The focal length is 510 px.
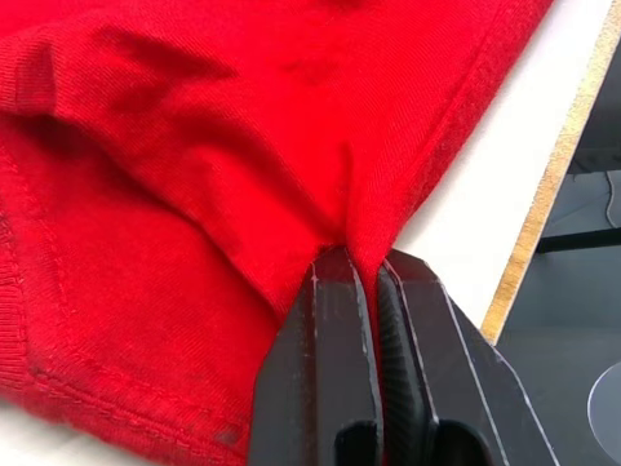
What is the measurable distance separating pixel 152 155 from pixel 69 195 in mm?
19

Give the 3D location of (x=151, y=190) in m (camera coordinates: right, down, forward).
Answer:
(-0.033, -0.009, 0.105)

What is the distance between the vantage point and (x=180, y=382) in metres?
0.089

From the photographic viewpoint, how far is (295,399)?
6.1cm

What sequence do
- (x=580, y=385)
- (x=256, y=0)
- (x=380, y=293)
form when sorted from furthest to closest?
1. (x=580, y=385)
2. (x=256, y=0)
3. (x=380, y=293)

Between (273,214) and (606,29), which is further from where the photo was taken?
(606,29)

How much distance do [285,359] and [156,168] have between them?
5.5 centimetres

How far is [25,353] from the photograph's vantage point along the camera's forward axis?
0.276 feet

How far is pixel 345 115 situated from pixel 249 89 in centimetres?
2.0

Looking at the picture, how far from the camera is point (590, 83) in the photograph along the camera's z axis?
13.0cm

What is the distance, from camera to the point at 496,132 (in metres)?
0.123

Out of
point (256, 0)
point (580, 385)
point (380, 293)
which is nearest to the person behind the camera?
point (380, 293)

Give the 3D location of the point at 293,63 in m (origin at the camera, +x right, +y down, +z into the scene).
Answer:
(-0.004, -0.037, 0.110)

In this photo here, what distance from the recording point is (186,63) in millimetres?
100

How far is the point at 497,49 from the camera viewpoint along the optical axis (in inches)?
4.15

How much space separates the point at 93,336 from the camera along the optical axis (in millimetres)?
88

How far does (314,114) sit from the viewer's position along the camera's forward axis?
0.105 meters

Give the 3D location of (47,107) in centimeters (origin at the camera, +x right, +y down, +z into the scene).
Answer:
(-5.1, -2.4, 9.7)

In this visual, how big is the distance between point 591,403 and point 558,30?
202 millimetres

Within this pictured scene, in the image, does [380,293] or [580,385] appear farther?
[580,385]

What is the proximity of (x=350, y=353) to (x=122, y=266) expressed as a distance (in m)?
0.054

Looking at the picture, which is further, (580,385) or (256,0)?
(580,385)
